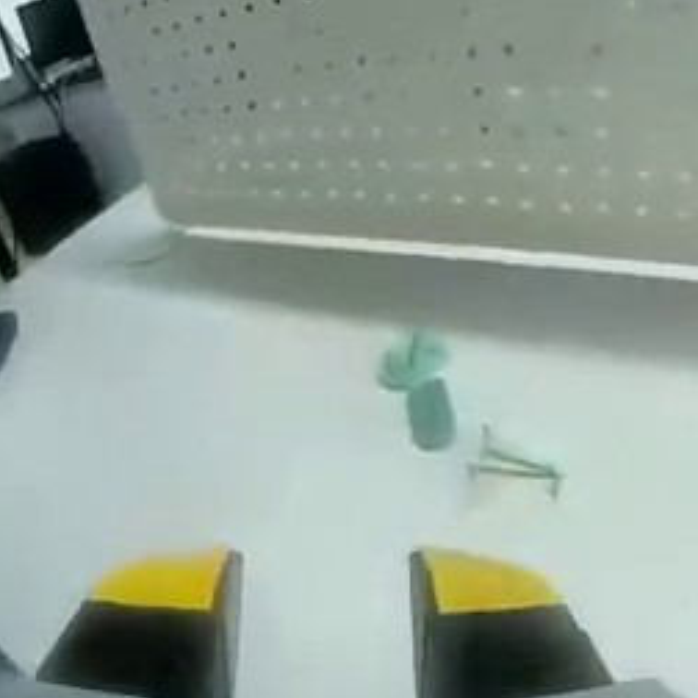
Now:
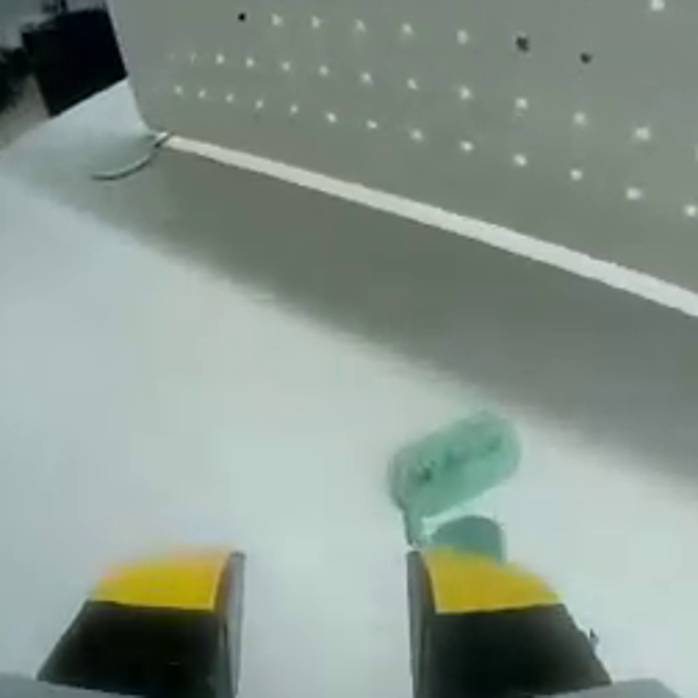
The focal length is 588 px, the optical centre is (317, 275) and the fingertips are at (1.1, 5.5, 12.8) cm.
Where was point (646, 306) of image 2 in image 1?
[586, 272]
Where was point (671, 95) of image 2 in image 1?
[581, 124]
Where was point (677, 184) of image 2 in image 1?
[591, 190]
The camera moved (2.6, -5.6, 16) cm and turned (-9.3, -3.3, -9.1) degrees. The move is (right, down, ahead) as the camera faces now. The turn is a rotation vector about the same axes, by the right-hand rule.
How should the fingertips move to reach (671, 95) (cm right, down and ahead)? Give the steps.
In image 1: (581, 124)
Lens distortion: too large to triangulate
Depth by eye ≈ 17.6 cm
Right of the camera ≈ 12.7 cm
Down from the camera ≈ -6.5 cm
Offset = (right, down, depth) - fingertips = (12.7, -6.5, 17.6) - (1.1, 5.5, 12.8) = (11.6, -12.0, 4.8) cm
Is that point where the fingertips would close? no
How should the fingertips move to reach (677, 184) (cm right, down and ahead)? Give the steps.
In image 1: (591, 190)
Lens distortion: too large to triangulate
Depth by eye ≈ 19.4 cm
Right of the camera ≈ 13.9 cm
Down from the camera ≈ -3.5 cm
Offset = (right, down, depth) - fingertips = (13.9, -3.5, 19.4) - (1.1, 5.5, 12.8) = (12.8, -9.0, 6.6) cm
Is that point where the fingertips would close? no
